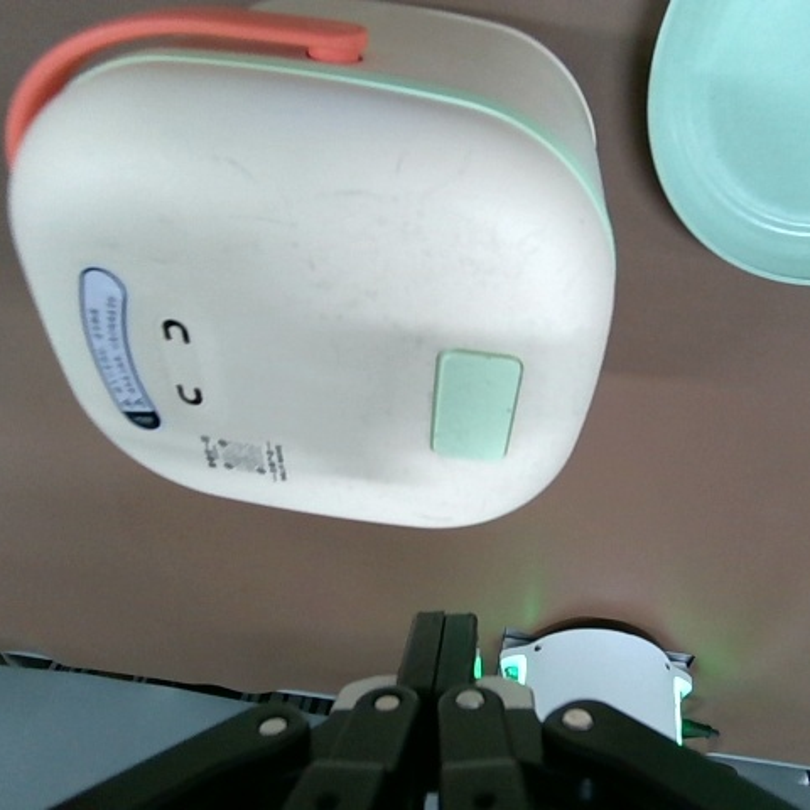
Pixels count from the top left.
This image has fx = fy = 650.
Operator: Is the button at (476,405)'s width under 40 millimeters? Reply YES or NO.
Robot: YES
